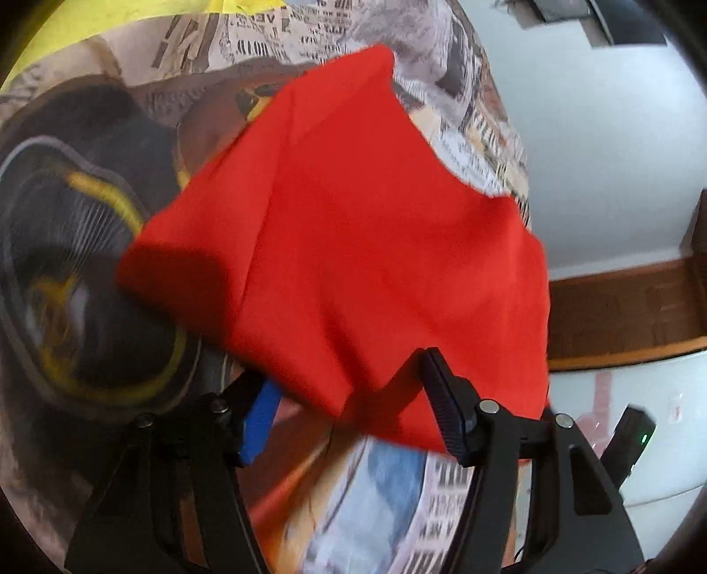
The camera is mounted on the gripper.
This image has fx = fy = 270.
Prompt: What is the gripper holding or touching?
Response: It doesn't appear to be holding anything, though one finger overlaps the edge of the red cloth in view and may be touching it.

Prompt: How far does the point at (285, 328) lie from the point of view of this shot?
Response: 9.3 centimeters

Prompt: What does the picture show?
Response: A folded red cloth lies on a surface covered with printed pictures and text, with two black gripper fingers in the foreground and a pale floor or wall and a brown wooden panel at the right.

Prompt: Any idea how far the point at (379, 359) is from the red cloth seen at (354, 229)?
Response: 6.3 centimeters

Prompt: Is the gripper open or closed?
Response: It is open.

